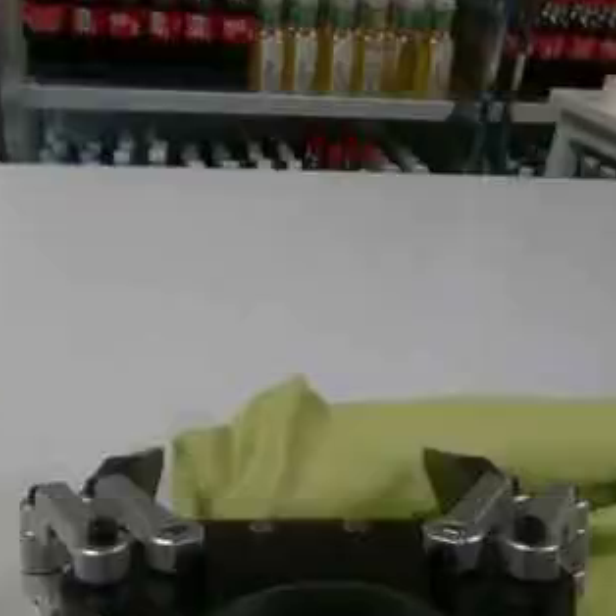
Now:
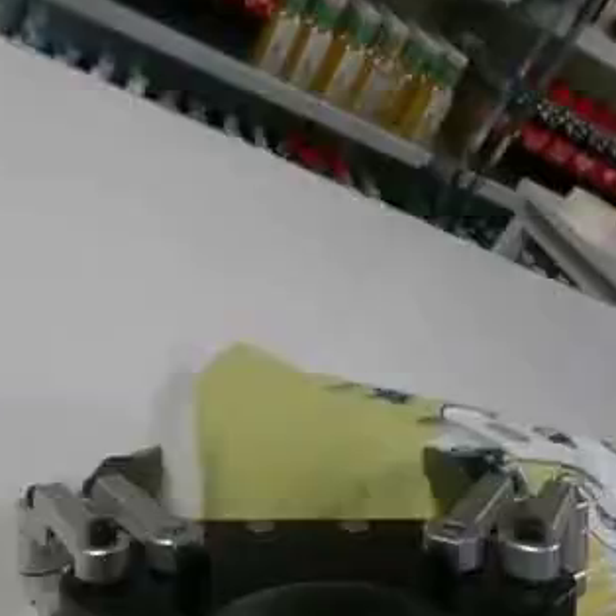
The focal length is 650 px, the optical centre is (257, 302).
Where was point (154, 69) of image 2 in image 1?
[168, 130]
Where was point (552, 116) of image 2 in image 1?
[560, 17]
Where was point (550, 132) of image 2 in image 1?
[563, 32]
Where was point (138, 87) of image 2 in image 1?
[157, 153]
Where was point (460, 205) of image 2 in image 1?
[497, 139]
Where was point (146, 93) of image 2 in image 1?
[166, 155]
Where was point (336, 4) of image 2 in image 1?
[309, 4]
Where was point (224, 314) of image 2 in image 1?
[274, 332]
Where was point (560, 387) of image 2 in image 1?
out of view
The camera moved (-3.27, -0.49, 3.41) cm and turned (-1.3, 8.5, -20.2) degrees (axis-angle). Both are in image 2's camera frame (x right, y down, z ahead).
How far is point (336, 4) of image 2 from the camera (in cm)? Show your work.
Same point in image 1: (309, 4)
Lens distortion: small
Without the rotation = (309, 4) rotated by (1.3, -8.5, 20.2) degrees = (317, 10)
Parallax in x = 317 - 336 = -19 px
Pixels from centre = 317 - 257 = 60 px
Depth = (focal length * move right - pixels from centre * move ahead) / parallax = (650 * (-3.27) - 60 * 3.41) / (-19) = (-2125.5 - 204.6) / (-19) = -2330.1 / (-19) = 122.6 cm
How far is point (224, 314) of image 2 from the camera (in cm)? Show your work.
Same point in image 1: (274, 332)
Lens distortion: small
Without the rotation = (274, 332) rotated by (1.3, -8.5, 20.2) degrees = (170, 305)
Parallax in x = 170 - 224 = -54 px
Pixels from centre = 170 - 257 = -87 px
Depth = (focal length * move right - pixels from centre * move ahead) / parallax = (650 * (-3.27) - (-87) * 3.41) / (-54) = (-2125.5 - (-296.67)) / (-54) = -1828.83 / (-54) = 33.9 cm
